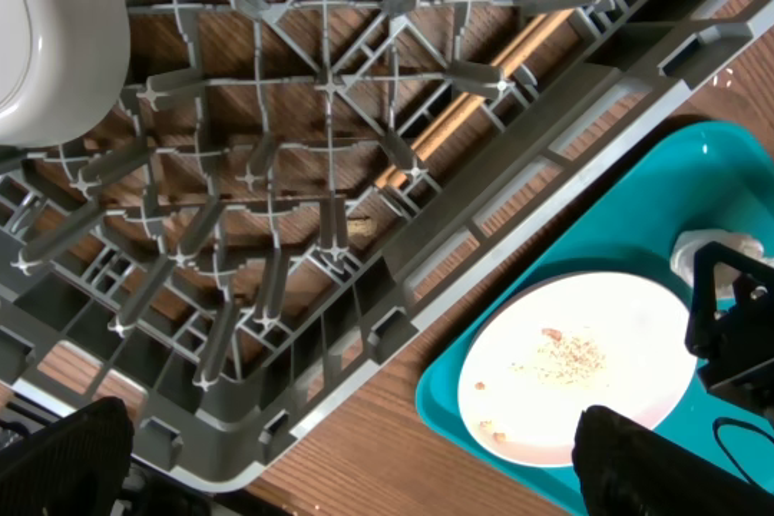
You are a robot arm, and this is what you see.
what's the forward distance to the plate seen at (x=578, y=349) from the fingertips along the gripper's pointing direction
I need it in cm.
22.8 centimeters

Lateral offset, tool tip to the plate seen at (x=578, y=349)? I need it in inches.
right 6.9 inches

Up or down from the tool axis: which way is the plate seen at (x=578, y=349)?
down

